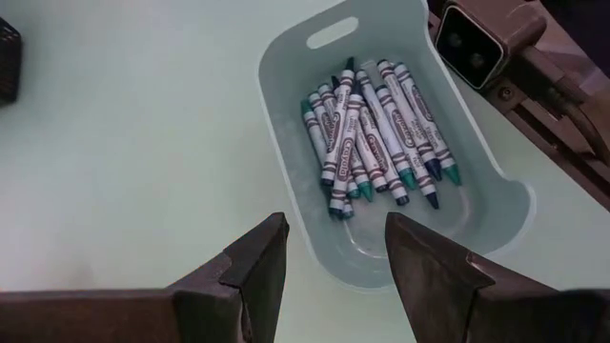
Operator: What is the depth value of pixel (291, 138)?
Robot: ~0.192 meters
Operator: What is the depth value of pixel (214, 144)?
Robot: ~0.246 meters
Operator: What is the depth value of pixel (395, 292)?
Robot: ~0.189 meters
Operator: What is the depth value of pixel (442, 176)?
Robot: ~0.190 meters
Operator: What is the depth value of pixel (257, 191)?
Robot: ~0.228 meters
